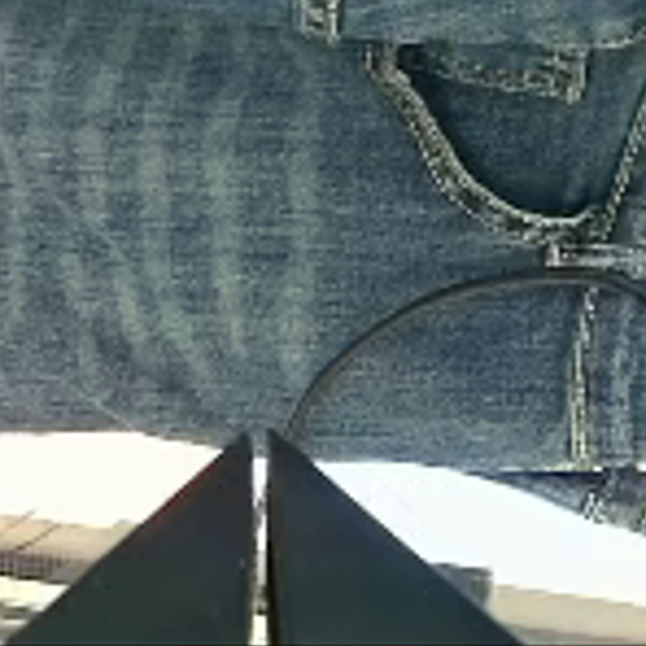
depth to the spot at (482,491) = 347 millimetres
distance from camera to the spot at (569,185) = 302 millimetres
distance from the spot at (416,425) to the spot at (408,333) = 31 millimetres
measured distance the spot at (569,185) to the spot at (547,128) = 18 millimetres
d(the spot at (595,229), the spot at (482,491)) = 98 millimetres
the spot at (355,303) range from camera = 319 millimetres
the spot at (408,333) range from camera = 318 millimetres
